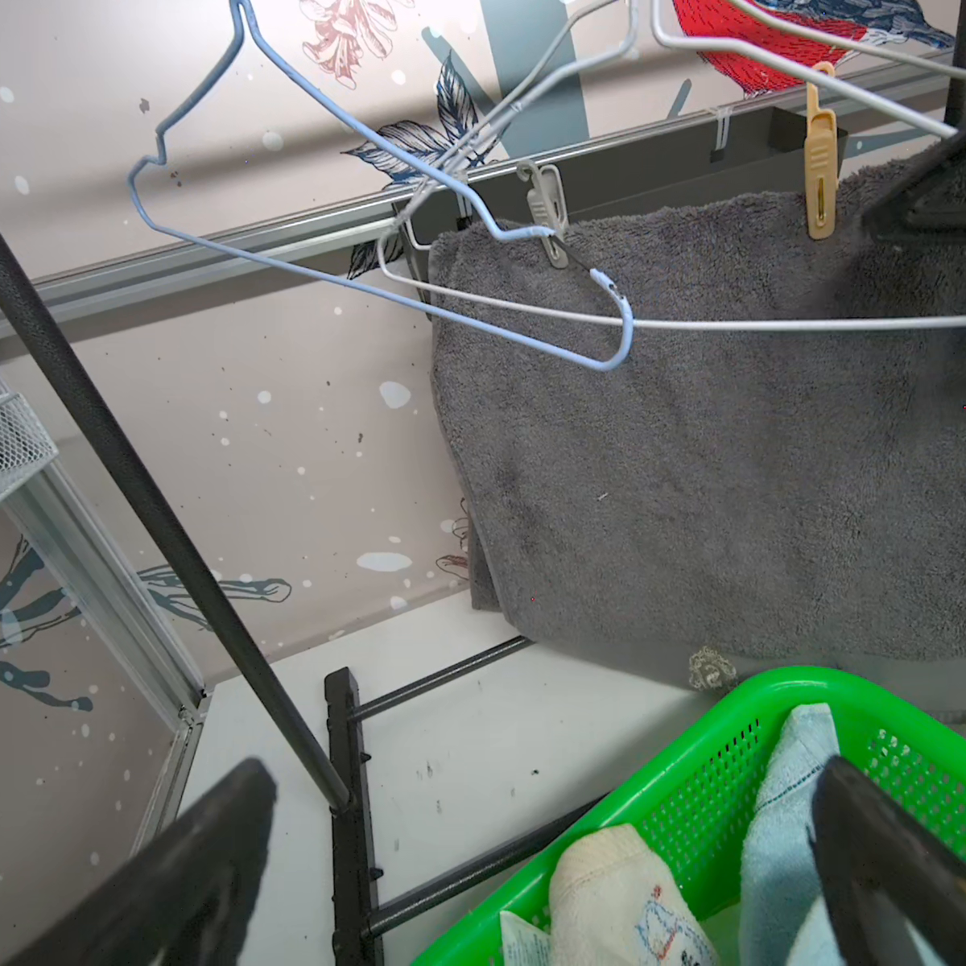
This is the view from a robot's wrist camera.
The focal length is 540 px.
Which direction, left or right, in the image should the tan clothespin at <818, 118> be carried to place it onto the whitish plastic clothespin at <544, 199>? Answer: left
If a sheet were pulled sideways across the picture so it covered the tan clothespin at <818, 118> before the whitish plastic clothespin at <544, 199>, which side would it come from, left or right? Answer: right
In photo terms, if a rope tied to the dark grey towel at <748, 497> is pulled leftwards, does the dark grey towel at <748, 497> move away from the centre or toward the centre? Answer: toward the centre
